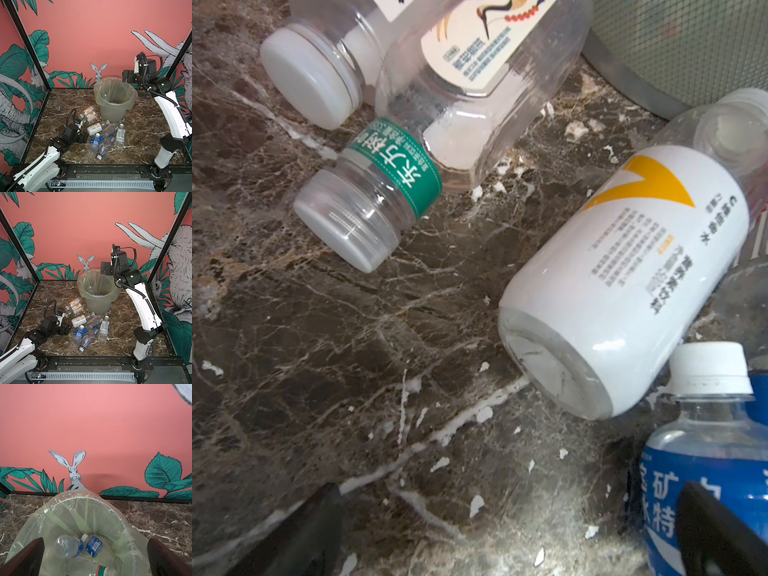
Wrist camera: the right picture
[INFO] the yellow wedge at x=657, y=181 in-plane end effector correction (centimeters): 6.3 right, then 5.8 up
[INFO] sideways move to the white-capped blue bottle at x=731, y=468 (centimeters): 8.1 right
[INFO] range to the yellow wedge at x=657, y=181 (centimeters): 14.8
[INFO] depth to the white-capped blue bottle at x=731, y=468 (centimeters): 13.0
